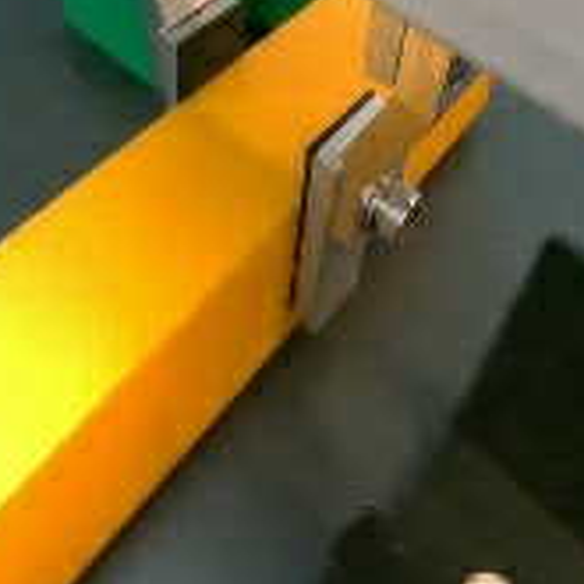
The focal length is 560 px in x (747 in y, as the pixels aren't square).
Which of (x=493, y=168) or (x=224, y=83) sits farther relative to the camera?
(x=493, y=168)

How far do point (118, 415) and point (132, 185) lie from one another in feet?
0.128

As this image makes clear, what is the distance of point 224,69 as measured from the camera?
0.141 m

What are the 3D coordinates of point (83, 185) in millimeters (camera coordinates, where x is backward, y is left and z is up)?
(-113, 44, 17)

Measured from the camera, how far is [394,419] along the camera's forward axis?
14.5 cm

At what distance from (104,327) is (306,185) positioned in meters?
0.046

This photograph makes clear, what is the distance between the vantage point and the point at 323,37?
0.491 ft

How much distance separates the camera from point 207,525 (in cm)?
12.5

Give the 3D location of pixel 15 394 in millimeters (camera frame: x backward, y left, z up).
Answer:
(-87, 46, -13)

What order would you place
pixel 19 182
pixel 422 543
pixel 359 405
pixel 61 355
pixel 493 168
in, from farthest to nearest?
pixel 493 168, pixel 19 182, pixel 359 405, pixel 422 543, pixel 61 355

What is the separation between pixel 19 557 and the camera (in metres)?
0.088

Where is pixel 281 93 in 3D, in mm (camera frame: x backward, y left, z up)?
(-137, 3, 36)

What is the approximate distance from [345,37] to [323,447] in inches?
3.13

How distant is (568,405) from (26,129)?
0.181 meters

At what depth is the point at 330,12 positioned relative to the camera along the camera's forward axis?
0.156 metres

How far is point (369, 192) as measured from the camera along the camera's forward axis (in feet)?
0.380

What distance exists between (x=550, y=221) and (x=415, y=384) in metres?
0.071

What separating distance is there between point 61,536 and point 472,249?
0.444 ft

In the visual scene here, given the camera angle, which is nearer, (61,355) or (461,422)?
(61,355)

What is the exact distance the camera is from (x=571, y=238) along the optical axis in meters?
0.185

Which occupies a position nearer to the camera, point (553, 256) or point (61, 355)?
point (61, 355)

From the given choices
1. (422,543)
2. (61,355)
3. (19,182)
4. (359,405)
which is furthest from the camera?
(19,182)

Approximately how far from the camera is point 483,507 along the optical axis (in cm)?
12.7
